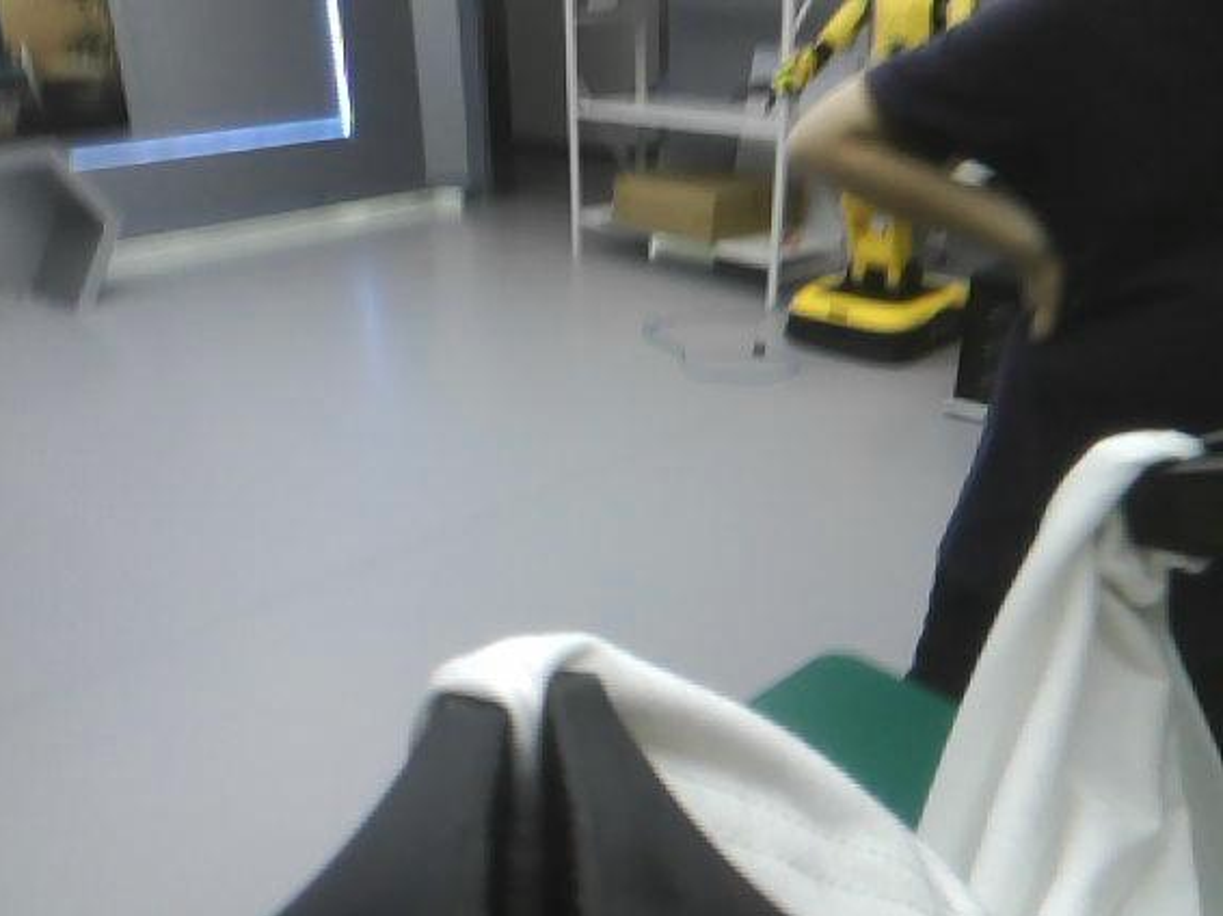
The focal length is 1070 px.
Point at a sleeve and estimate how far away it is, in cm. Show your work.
Position in the image: (986, 96)
Edges: (869, 91), (1077, 91)
Apparent size = 1077 - 869 = 208 px
Actual size ≈ 20.7 cm
Distance from the camera = focal length · actual size / apparent size = 1070 · 20.7 / 208 = 106.5 cm
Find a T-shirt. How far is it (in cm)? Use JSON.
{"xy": [1085, 98], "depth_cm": 98.8}
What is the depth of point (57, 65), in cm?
476.2
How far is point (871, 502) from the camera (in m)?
2.723
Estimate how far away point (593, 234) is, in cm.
558.0
